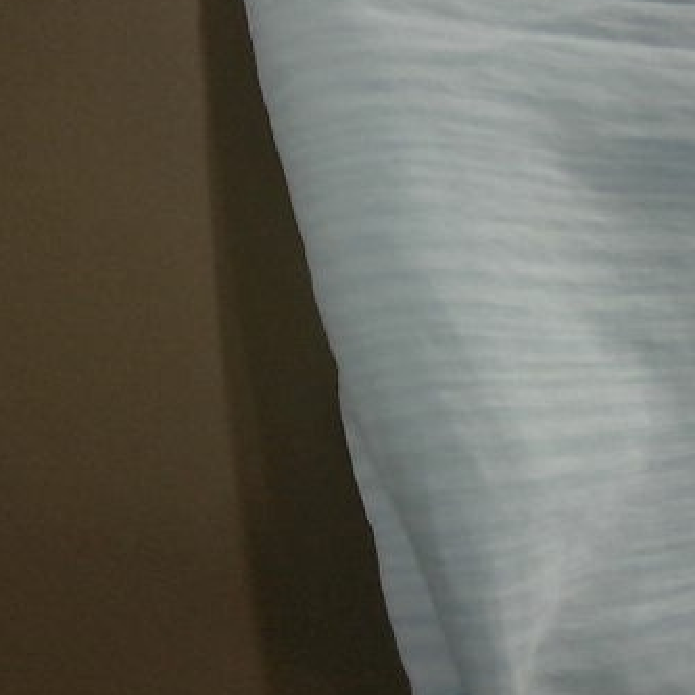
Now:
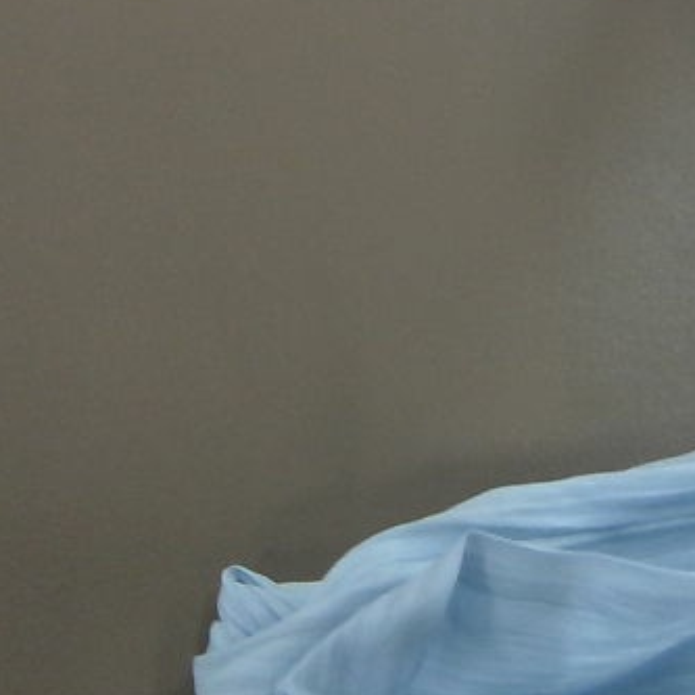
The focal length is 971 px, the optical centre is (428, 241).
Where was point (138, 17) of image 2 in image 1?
out of view
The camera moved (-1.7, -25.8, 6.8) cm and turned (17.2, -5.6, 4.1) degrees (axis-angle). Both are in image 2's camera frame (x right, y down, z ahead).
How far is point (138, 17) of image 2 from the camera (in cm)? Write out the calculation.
Match in image 1: out of view, so can't triangulate
Depth ≈ 30.3 cm
